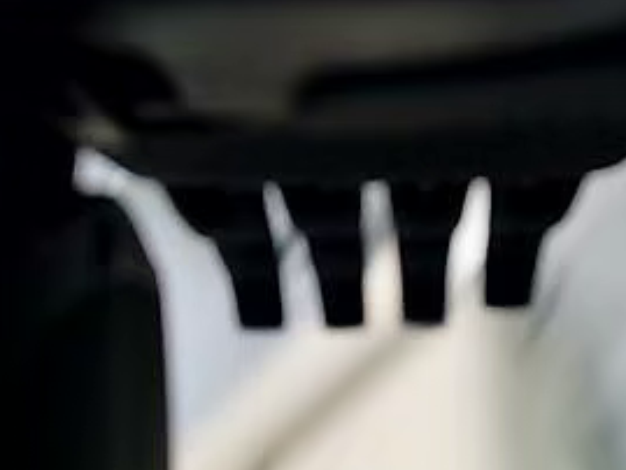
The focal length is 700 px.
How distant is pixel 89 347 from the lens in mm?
69

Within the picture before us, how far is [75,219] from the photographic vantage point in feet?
0.230

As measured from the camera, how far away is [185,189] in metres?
0.103

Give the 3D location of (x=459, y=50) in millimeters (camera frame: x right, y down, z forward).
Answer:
(12, -15, 57)

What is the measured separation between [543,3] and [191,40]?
1.06 inches

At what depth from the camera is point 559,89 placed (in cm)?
6.1

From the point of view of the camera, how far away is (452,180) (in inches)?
3.33

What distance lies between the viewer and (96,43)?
60 mm

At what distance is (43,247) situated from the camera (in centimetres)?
6.7

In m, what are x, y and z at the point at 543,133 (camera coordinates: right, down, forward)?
(0.023, -0.010, 0.070)

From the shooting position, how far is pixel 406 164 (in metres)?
0.077

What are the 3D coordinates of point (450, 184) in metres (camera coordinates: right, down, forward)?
(0.018, -0.007, 0.093)

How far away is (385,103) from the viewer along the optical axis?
0.210 feet

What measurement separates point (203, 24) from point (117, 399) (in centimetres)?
3.8
